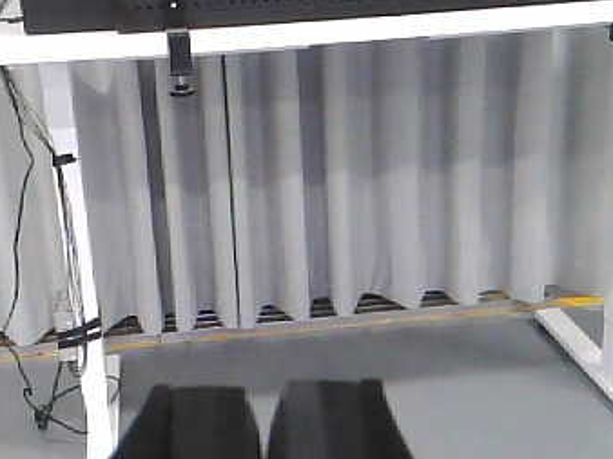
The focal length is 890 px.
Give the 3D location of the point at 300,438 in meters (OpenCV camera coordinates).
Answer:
(-0.001, 0.023, 0.098)

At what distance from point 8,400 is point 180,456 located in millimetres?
1898

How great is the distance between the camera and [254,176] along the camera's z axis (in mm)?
1995

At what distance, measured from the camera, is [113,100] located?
1883mm

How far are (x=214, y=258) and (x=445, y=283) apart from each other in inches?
22.91

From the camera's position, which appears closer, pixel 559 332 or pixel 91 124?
pixel 91 124

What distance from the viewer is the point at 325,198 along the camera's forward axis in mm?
2055

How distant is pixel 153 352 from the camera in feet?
6.760

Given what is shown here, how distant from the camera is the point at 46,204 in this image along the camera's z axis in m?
1.943

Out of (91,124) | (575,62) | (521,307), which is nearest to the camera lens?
(91,124)

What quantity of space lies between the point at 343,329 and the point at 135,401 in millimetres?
545

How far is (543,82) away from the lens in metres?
2.007

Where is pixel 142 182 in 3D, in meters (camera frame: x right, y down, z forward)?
(-0.359, -0.103, 1.927)

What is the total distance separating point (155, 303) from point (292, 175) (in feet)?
1.427

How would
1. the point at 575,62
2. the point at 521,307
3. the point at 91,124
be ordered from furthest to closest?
the point at 521,307
the point at 575,62
the point at 91,124

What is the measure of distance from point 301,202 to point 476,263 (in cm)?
46.1

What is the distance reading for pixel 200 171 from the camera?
1.964 m

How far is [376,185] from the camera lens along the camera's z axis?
209.0 cm

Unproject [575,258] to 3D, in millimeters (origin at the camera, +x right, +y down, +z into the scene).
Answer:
(662, 71, 2246)

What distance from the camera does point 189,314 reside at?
2.065 meters

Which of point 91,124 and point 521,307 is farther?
point 521,307

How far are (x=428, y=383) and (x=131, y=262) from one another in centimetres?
71.3
